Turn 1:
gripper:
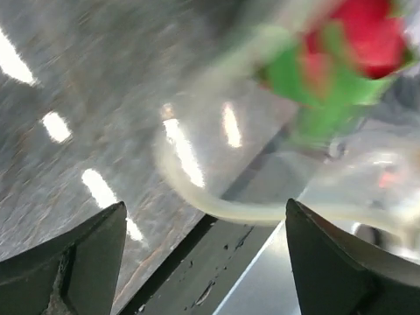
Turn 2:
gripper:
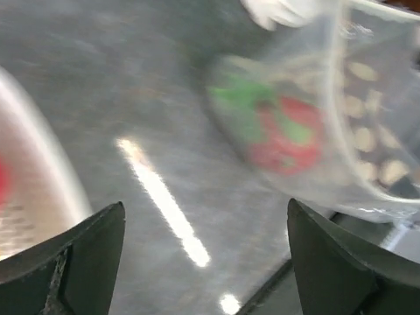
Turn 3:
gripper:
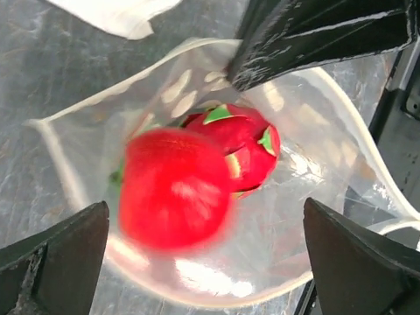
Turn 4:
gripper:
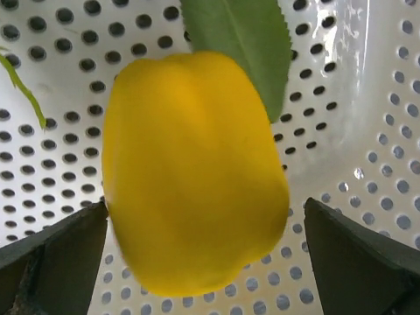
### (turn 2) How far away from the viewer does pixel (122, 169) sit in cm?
37.6 centimeters

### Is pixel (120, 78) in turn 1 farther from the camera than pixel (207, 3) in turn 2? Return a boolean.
false

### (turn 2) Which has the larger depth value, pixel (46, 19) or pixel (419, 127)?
pixel (46, 19)

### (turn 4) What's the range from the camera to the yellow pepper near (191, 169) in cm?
11.5 centimeters

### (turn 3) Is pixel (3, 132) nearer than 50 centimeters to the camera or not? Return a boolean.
true

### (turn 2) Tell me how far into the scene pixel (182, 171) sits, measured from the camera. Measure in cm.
41.2 centimeters

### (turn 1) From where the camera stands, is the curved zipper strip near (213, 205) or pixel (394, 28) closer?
pixel (394, 28)

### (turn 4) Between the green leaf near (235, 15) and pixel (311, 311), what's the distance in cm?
13.5 centimeters

